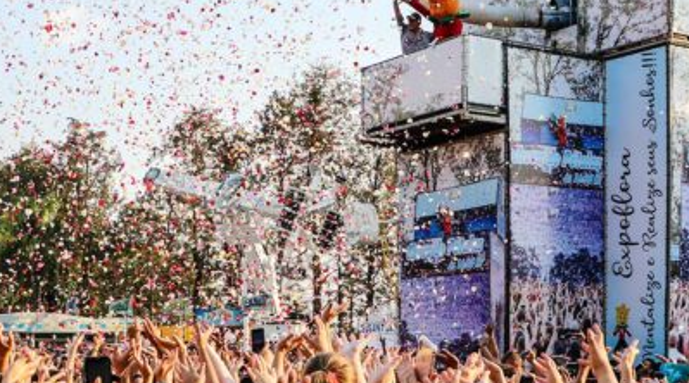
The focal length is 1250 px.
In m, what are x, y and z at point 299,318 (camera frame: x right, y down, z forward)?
(-1.00, 2.82, 27.76)

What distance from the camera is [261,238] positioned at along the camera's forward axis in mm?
27279

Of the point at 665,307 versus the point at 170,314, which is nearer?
the point at 665,307

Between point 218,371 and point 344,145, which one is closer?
point 218,371

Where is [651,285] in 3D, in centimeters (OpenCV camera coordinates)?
(668, 207, 2826)

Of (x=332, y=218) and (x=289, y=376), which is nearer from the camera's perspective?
(x=289, y=376)

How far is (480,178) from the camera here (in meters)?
28.7

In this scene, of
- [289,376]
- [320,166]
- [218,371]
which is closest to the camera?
[289,376]

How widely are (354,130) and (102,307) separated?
1312 centimetres

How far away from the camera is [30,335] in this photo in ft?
116

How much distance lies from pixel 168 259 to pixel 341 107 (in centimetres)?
722

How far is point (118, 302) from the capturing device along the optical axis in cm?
3952

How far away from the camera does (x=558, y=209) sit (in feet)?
94.2

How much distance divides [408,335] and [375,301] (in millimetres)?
6605

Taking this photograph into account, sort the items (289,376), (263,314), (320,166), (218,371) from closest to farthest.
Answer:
(289,376), (218,371), (263,314), (320,166)

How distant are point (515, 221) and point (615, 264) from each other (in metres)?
2.77

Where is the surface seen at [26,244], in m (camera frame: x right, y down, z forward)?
(-13.50, 2.24, 52.22)

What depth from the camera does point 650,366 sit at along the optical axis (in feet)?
45.5

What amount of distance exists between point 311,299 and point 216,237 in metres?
2.75

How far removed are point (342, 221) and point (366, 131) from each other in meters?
2.29

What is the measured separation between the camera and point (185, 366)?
26.1 ft

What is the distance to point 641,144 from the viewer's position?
28983 mm

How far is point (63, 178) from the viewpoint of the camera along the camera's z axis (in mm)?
48171
